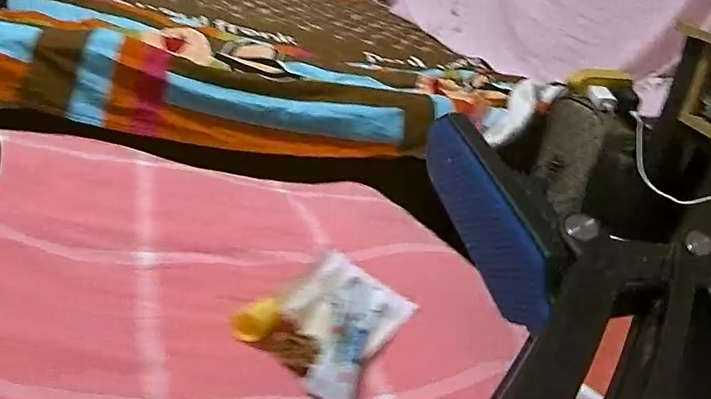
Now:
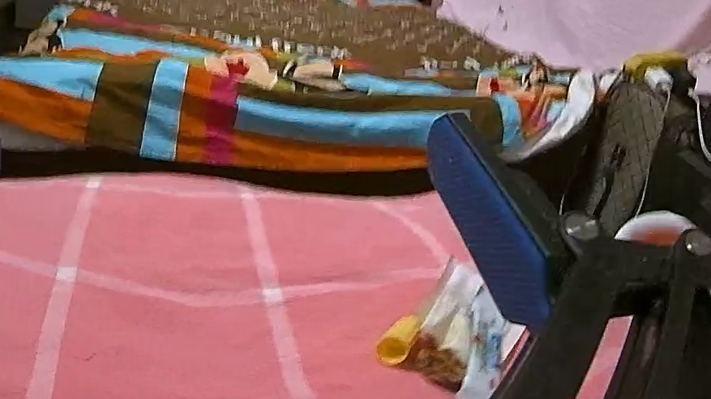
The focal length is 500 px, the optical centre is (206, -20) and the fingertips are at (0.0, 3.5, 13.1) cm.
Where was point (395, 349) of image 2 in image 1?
[249, 326]
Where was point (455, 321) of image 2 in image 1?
[319, 309]
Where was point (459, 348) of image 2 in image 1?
[319, 336]
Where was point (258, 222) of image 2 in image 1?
[148, 188]
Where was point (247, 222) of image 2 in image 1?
[137, 188]
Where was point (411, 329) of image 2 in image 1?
[268, 310]
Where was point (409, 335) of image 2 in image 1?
[266, 315]
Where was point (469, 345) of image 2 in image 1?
[329, 334]
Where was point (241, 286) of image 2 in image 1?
[115, 246]
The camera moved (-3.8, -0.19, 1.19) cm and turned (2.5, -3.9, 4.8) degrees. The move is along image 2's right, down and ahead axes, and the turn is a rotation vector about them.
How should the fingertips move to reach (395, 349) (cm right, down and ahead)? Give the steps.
Same point in image 1: (249, 326)
Lens distortion: too large to triangulate
Estimated depth ≈ 16.2 cm
Right of the camera ≈ 8.2 cm
Down from the camera ≈ 16.2 cm
From the fingertips = (right, down, depth) - fingertips = (8.2, 16.2, 16.2) - (0.0, 3.5, 13.1) = (8.2, 12.7, 3.1) cm
Between the fingers? no
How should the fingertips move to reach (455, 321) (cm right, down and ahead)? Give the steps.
Same point in image 1: (319, 309)
Lens distortion: too large to triangulate
Estimated depth ≈ 17.2 cm
Right of the camera ≈ 11.7 cm
Down from the camera ≈ 16.1 cm
From the fingertips = (right, down, depth) - fingertips = (11.7, 16.1, 17.2) - (0.0, 3.5, 13.1) = (11.7, 12.6, 4.1) cm
Between the fingers? no
